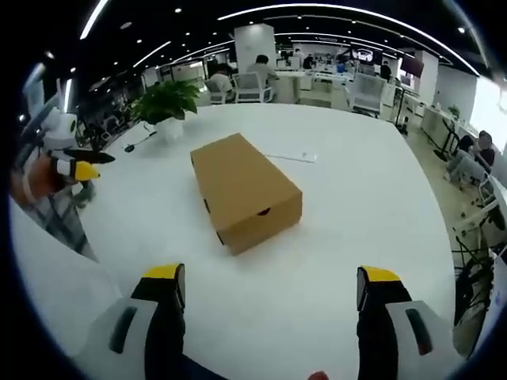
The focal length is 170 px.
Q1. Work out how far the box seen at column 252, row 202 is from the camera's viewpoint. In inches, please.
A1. Around 10.7 in

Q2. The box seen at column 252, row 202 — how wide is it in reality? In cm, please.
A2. Around 15.2 cm

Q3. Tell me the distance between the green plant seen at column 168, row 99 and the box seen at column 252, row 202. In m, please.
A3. Around 0.674 m

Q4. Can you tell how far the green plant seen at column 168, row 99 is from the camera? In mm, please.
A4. Around 572 mm

